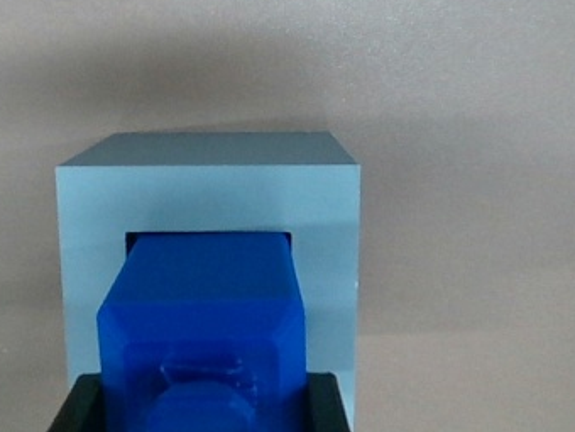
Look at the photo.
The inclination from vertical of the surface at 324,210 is 82 deg.
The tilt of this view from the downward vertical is 15 deg.
